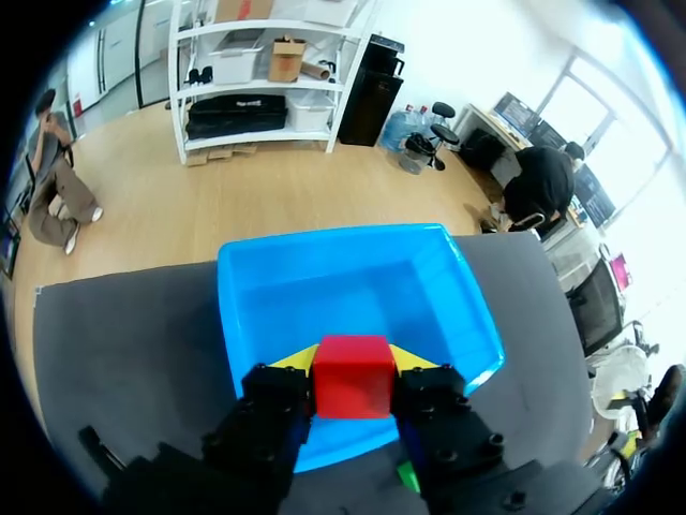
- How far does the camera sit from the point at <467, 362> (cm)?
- About 20.7 cm
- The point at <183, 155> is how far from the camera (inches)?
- About 42.8 in
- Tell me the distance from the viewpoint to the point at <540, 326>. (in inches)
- About 12.4 in
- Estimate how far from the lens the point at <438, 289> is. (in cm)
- About 24.8 cm
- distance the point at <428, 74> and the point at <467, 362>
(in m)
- About 2.156 m
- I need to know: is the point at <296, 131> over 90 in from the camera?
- No
